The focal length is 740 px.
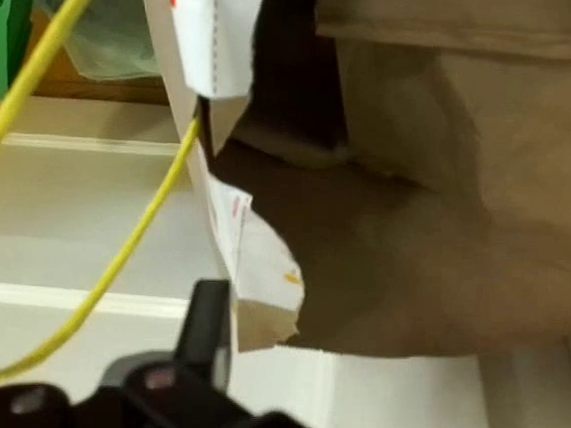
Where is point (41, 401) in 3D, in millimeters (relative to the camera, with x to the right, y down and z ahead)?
(-35, 27, 107)

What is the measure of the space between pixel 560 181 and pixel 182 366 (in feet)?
0.923

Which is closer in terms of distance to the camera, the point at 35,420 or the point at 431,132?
the point at 35,420

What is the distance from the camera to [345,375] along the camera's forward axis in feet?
1.413

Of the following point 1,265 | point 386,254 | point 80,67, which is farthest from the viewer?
point 80,67

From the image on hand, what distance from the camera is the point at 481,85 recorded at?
0.336 m

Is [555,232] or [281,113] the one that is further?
[281,113]

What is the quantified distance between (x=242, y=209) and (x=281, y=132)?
0.178m

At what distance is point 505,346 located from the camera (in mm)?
375

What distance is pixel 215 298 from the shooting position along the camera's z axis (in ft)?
0.473

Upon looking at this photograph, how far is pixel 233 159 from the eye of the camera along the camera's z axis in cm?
39.4

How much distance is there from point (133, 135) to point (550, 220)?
2.623 ft

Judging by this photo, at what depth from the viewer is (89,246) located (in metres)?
0.806

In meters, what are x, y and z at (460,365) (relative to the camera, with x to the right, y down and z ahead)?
(0.106, 0.092, 0.446)

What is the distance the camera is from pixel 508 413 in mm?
423

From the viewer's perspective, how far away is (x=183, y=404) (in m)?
0.108

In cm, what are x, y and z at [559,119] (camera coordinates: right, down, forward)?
(12.5, -4.3, 33.9)

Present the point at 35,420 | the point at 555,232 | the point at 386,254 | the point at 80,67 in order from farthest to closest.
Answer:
the point at 80,67
the point at 386,254
the point at 555,232
the point at 35,420

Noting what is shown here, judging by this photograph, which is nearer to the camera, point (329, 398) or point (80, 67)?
point (329, 398)

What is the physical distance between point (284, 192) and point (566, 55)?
0.160m

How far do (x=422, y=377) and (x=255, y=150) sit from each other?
16.5 centimetres

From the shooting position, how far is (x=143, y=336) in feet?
2.196

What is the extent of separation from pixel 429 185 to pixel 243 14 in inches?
9.37
